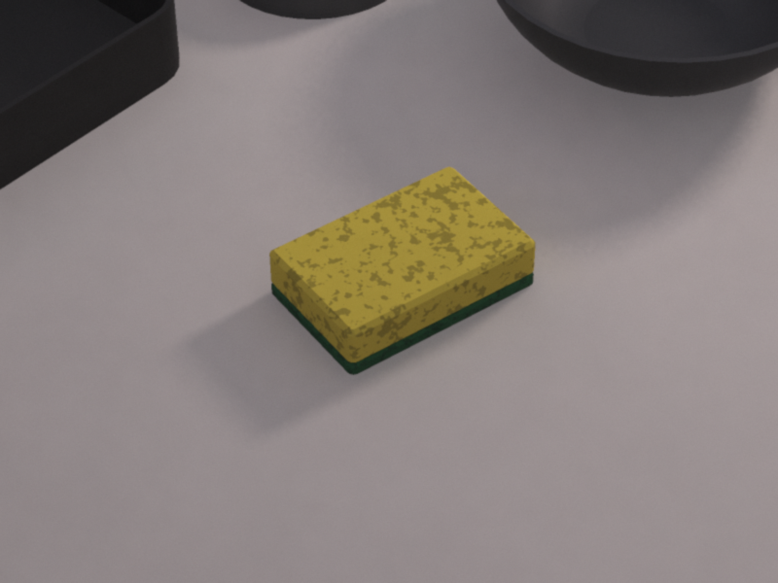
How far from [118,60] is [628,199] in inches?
9.06

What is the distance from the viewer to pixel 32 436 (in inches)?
33.13

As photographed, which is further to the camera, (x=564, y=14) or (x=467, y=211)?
(x=564, y=14)

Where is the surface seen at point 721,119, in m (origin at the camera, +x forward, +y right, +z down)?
(0.975, 0.147, -0.076)

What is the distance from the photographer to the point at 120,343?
877mm

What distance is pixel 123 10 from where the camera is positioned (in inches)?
40.28

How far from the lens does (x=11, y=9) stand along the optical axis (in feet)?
3.378

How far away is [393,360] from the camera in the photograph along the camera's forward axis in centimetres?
87.0

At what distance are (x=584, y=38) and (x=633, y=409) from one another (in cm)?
22.8

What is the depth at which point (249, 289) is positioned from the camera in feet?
2.949

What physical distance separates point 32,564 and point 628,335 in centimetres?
25.3

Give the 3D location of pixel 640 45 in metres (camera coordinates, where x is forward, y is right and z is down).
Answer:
(1.006, 0.115, -0.113)

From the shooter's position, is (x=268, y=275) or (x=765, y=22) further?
(x=765, y=22)

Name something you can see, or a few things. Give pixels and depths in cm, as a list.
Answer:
- sponge (402, 269): 87.1 cm

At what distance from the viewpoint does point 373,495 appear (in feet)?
2.690

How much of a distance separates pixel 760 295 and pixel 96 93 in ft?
0.983

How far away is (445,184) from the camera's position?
90.8 centimetres

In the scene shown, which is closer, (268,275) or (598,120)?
(268,275)
